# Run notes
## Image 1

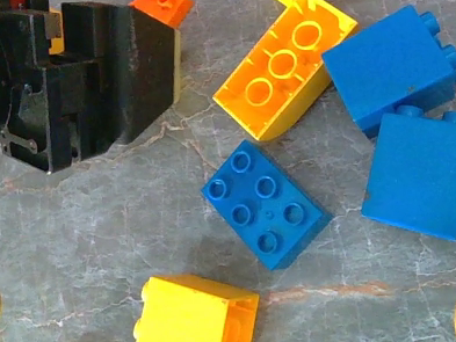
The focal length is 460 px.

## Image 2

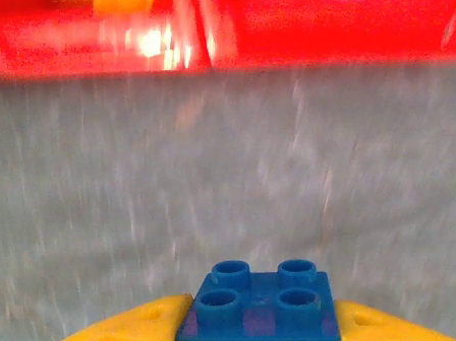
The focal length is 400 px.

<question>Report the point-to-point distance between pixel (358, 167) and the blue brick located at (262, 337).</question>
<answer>The distance is about 143 millimeters.</answer>
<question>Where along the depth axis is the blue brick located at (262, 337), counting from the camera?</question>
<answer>72 millimeters, roughly.</answer>
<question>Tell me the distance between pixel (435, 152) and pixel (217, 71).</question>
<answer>Roughly 122 millimeters in a straight line.</answer>
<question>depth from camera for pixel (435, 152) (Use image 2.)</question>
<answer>Close to 188 millimeters.</answer>
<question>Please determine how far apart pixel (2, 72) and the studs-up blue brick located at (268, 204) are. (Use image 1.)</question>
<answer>Around 116 millimeters.</answer>
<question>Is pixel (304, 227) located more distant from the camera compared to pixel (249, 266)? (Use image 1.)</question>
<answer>no</answer>
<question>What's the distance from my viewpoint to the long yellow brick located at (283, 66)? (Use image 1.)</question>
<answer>Maybe 201 millimeters.</answer>
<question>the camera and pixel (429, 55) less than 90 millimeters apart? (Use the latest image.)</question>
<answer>no</answer>
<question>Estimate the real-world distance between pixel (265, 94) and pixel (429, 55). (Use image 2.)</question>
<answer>Around 83 millimeters.</answer>
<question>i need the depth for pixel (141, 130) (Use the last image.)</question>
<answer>Somewhere near 229 millimeters.</answer>
